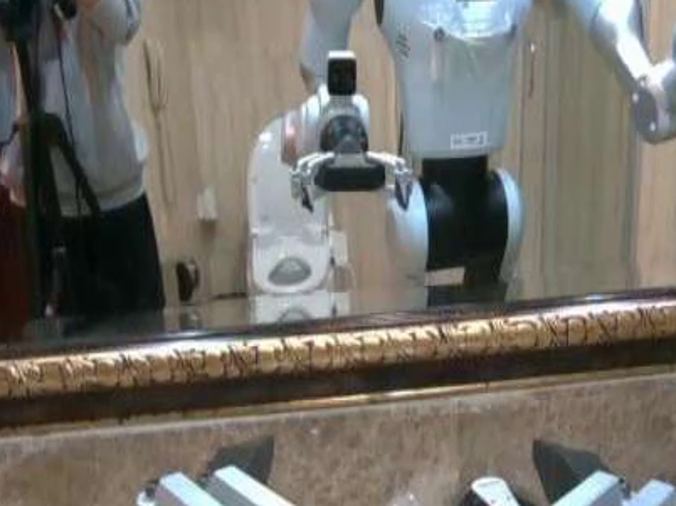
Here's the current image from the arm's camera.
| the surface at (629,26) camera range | 51 cm |
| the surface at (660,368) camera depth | 35 cm |
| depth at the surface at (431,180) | 52 cm |
